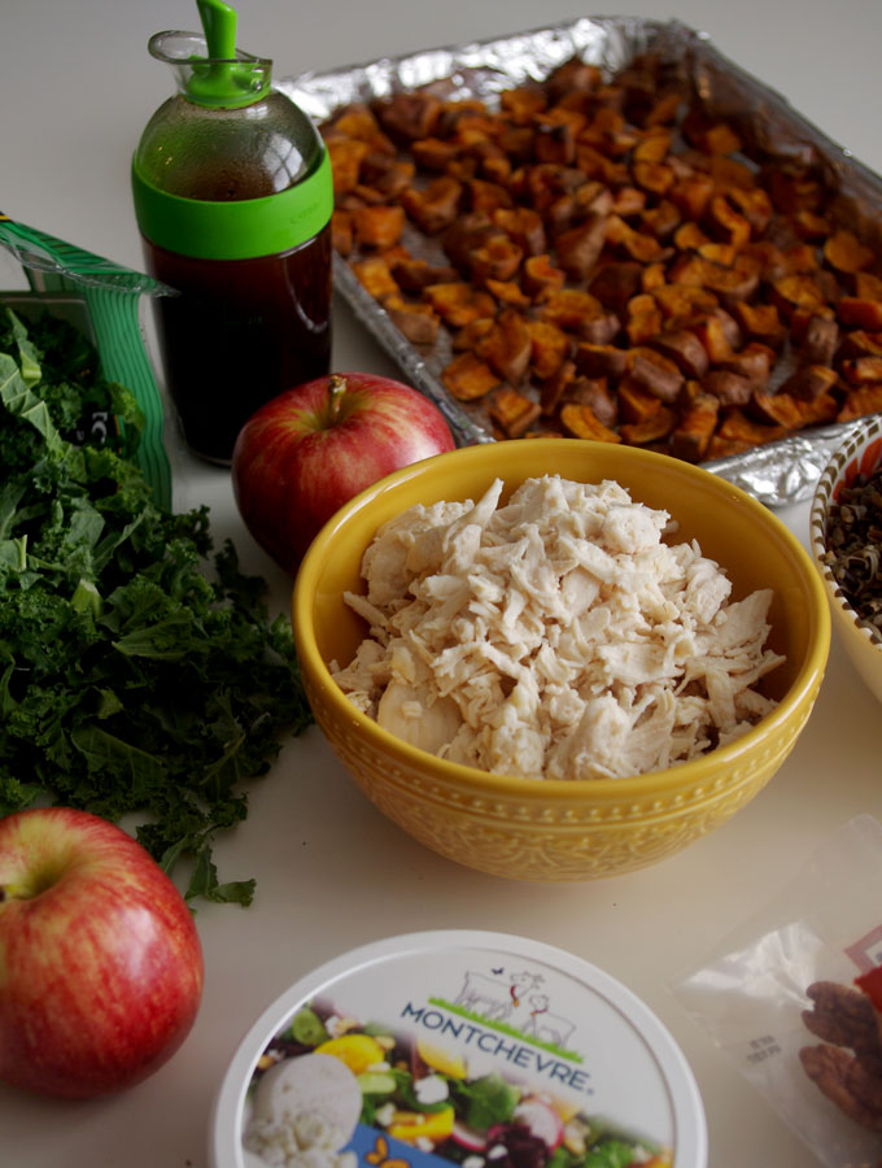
Q1. Actual length of the red apple at pixel [326, 453], please. Round it.
A1. Around 7 cm long.

Q2. Looking at the picture, what's the actual width of the roasted sweet potato cube at pixel [507, 345]? Round it.
A2. 2 cm or so.

Q3. Estimate the distance between the camera and the yellow ceramic bowl at pixel [581, 805]. Round it.
A3. About 51 cm from the camera.

Q4. Give me the range from the camera to the roasted sweet potato cube at pixel [507, 345]. Round it.
A4. The depth is 75 cm.

Q5. I'd like to know the width of the yellow ceramic bowl at pixel [581, 805]. Round it.
A5. Probably around 15 cm.

